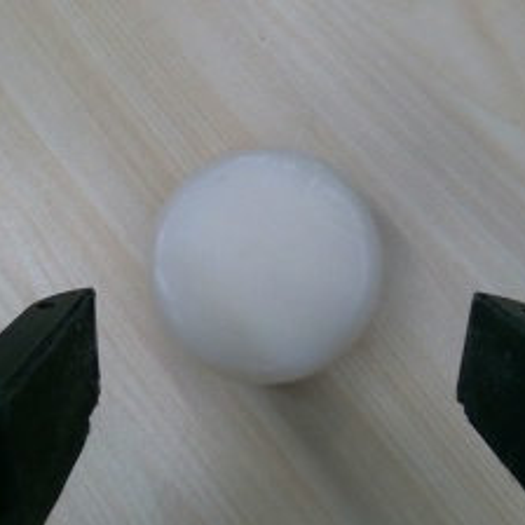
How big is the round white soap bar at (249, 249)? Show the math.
Physical size ≈ 6.1 cm
Edges: (183, 183), (346, 346)
Size in the image = √((346 - 183)² + (346 - 183)²) = 231 px
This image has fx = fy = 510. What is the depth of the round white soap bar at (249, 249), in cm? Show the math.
Distance = focal length × physical size / size in the image = 510 × 6.1 / 231 = 13.5 cm
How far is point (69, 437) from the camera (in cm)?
8.4
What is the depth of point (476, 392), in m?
0.093
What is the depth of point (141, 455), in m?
0.166
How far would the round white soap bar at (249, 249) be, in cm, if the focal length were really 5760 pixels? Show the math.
Distance = focal length × physical size / size in the image = 5760 × 6.1 / 231 = 152.1 cm
